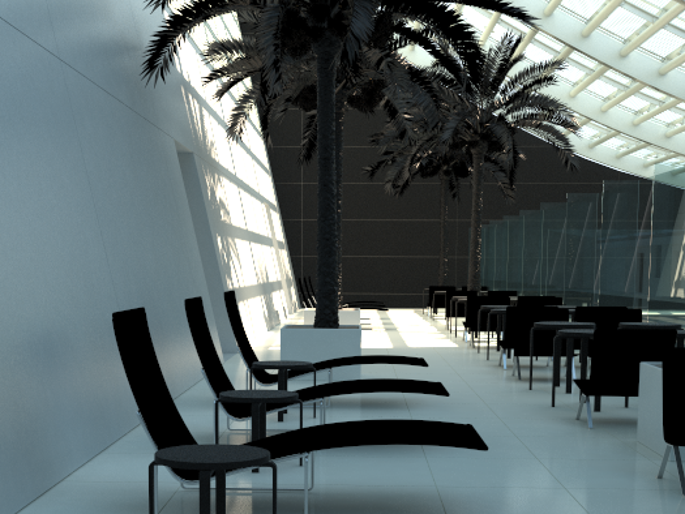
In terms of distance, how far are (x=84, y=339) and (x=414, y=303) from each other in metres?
30.8

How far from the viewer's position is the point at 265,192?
3390cm

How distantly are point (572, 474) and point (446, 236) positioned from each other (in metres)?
28.5

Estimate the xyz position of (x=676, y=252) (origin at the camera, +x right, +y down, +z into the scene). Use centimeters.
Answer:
(399, -3, 1396)

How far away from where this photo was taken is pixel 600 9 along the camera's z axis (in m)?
25.1

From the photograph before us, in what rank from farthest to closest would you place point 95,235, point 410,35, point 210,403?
point 410,35 → point 210,403 → point 95,235

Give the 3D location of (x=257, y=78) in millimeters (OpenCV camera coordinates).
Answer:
(-2877, -5888, 39333)

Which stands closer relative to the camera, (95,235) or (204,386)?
(95,235)

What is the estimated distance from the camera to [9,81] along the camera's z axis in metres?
8.40

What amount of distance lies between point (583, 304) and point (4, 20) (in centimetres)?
1304

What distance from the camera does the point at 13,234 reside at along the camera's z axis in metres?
7.55

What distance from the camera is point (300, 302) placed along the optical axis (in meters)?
39.3

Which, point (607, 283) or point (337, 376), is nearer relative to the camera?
point (337, 376)

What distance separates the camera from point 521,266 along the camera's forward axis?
25.3 metres

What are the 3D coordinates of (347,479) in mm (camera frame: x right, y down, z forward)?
(37, 1474, 7441)

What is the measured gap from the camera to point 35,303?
767cm

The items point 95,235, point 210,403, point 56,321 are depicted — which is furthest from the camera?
point 210,403

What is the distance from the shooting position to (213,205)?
19.6 m

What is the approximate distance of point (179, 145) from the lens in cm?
1739

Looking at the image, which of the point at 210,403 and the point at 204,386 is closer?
the point at 210,403

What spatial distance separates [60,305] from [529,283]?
59.4ft

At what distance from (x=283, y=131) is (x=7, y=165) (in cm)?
3172

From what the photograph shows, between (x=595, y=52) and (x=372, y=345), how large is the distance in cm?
986
